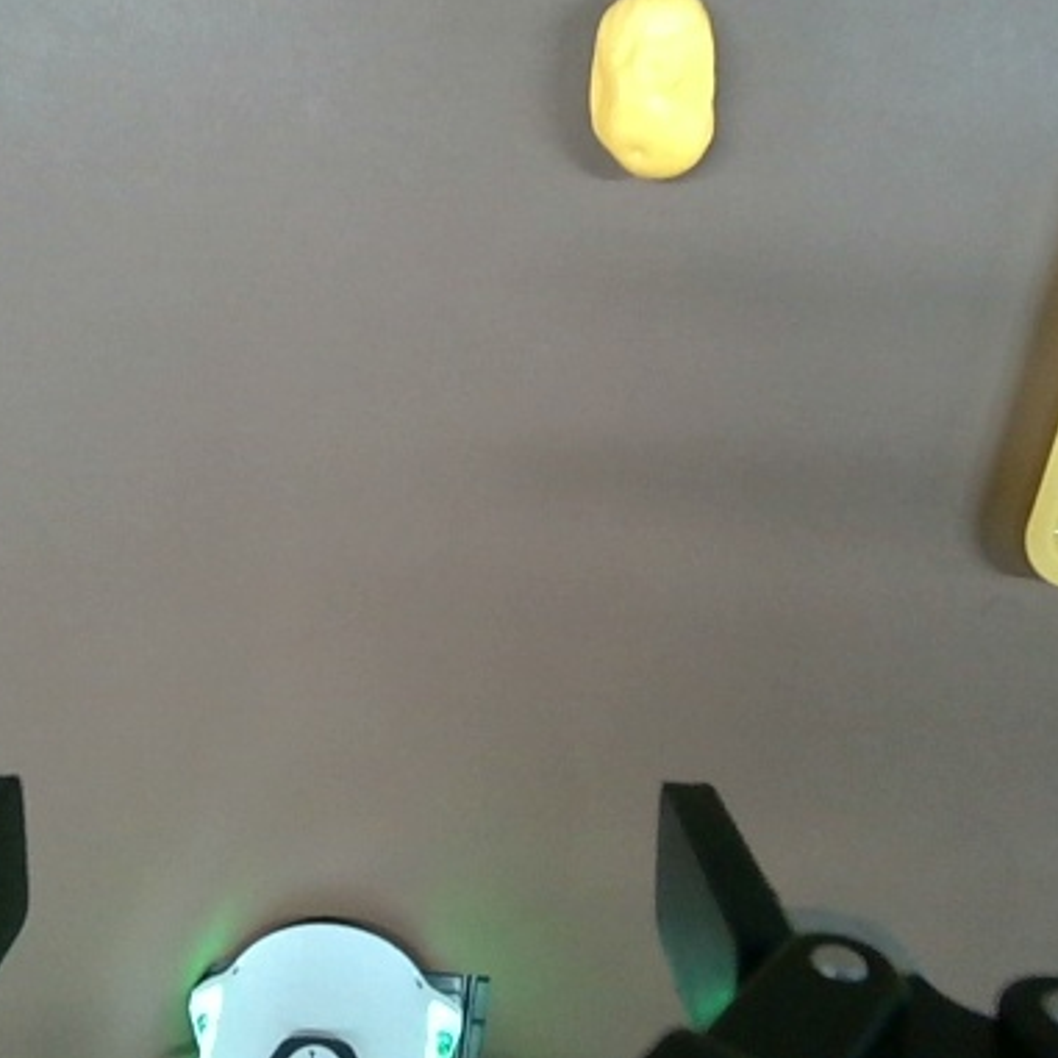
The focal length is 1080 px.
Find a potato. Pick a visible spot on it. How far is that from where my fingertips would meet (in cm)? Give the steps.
Where the fingertips would meet: pixel (343, 851), depth ≈ 16.4 cm
Potato: pixel (656, 81), depth ≈ 51.5 cm
Ahead = object depth - fingertip depth = 51.5 - 16.4 = 35.1 cm
Right of the fingertips ≈ 12.8 cm
Down from the fingertips ≈ -23.6 cm
Straight-line distance = √(ahead² + right² + down²) = √(35.1² + 12.8² + (-23.6)²) = 44.2 cm
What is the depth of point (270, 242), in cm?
59.5
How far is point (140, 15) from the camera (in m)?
0.56
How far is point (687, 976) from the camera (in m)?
0.13
